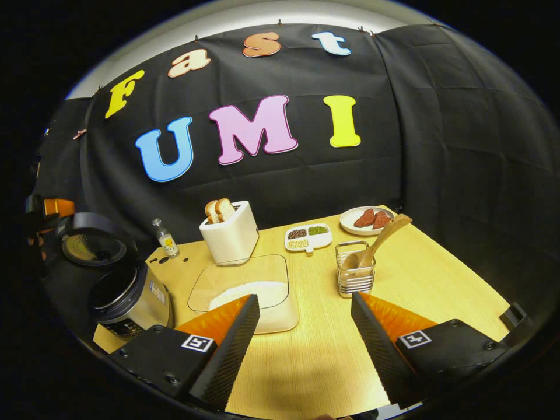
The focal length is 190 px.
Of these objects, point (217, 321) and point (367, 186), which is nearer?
point (217, 321)

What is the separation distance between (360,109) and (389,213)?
62.8cm

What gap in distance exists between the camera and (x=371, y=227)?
0.586 meters

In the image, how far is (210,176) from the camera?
2.521 feet

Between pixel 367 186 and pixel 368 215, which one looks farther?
pixel 367 186

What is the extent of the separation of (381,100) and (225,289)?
4.015ft

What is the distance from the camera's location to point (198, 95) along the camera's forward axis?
0.628 m

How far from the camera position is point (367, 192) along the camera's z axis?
35.46 inches

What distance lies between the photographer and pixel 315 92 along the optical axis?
714 millimetres

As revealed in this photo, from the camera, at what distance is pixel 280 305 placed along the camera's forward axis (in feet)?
0.872

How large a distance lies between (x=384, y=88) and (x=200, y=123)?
1024 millimetres

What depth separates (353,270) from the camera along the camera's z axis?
12.30 inches

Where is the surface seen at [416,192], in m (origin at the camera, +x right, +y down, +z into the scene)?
(0.753, -0.116, 0.833)

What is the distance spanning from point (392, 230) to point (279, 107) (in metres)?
0.733

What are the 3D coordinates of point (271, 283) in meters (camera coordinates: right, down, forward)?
(-0.025, 0.205, 0.430)

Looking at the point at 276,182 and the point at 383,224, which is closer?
the point at 383,224

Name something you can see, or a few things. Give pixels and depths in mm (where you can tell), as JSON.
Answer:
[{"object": "chopstick holder", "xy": [355, 274], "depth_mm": 317}, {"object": "wooden spoon", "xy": [380, 239], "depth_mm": 302}, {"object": "table", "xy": [424, 280], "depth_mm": 304}, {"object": "rice dish", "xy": [246, 291]}]

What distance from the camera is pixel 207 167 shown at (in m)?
0.754
